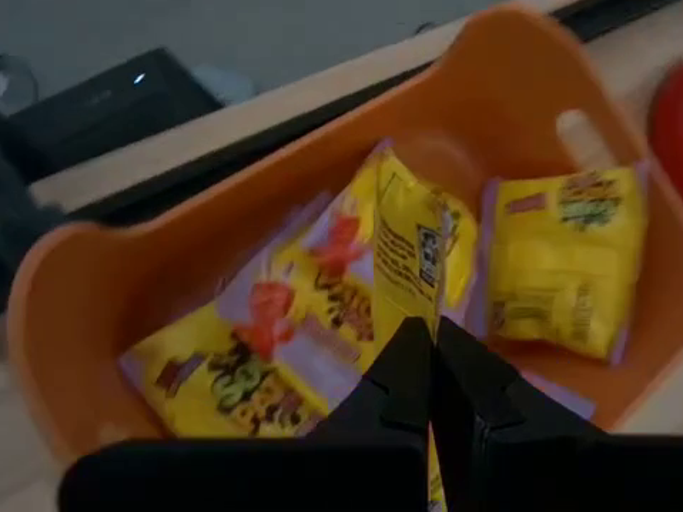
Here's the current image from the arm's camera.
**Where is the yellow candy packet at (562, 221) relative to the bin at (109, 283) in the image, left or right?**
right

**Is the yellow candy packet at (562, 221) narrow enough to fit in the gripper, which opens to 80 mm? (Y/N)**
Y

